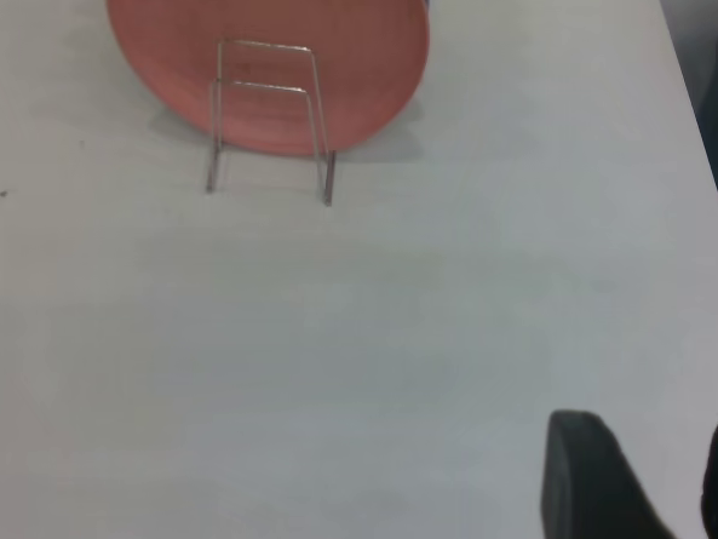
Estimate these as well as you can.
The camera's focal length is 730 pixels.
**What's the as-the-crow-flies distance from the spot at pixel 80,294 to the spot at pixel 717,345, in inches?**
About 16.3 inches.

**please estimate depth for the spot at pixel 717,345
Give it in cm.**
The spot at pixel 717,345 sits about 48.5 centimetres away.

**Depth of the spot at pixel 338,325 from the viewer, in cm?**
It's roughly 47.6 centimetres from the lens.

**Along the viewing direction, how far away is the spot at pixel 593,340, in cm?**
That's 48.2 centimetres.

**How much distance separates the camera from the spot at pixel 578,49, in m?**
Roughly 0.633 metres from the viewpoint.

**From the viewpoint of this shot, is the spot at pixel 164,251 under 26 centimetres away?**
Nope

